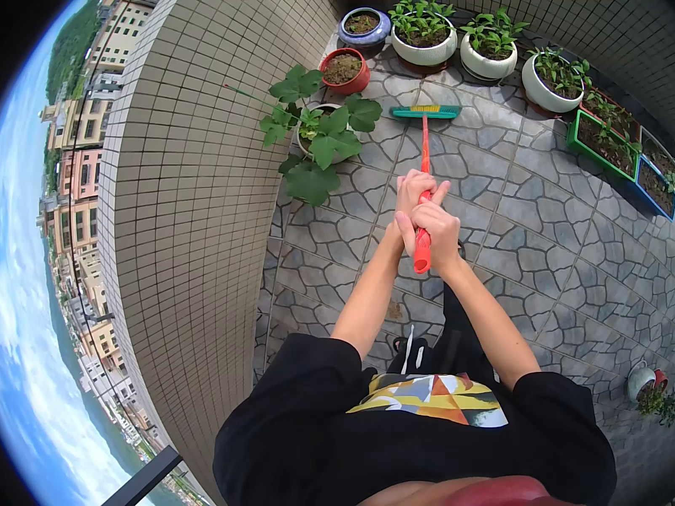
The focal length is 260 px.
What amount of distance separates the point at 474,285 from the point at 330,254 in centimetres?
123.6

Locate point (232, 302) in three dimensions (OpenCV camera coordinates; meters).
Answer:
(-0.661, 0.297, 1.500)

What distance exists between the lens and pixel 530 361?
30.4 cm

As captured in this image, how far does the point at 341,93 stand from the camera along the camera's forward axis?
1275mm

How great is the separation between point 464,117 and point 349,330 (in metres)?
1.287

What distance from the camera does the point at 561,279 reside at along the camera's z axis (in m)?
1.063

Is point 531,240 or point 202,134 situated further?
point 531,240

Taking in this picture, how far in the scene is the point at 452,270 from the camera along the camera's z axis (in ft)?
1.263

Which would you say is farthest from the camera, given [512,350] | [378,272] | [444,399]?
[378,272]

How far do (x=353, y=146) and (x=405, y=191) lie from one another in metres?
0.496

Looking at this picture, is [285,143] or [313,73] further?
[285,143]

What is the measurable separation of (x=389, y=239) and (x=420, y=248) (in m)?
0.124

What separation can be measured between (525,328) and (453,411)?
4.473 feet

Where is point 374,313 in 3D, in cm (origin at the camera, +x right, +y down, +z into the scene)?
(6.1, 10.2, 42.4)

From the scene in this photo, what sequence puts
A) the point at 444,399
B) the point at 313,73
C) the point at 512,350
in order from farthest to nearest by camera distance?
the point at 313,73 → the point at 512,350 → the point at 444,399

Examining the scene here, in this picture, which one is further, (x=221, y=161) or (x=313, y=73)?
(x=221, y=161)

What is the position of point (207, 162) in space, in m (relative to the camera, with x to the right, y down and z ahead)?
(-0.563, -0.387, 0.968)

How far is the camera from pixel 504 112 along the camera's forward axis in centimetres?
102.0

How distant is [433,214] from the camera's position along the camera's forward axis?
37.7 centimetres

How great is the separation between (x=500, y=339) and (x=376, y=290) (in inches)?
8.96

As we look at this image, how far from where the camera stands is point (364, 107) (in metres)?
0.922

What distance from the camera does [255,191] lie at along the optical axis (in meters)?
1.367

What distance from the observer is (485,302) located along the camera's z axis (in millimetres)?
362
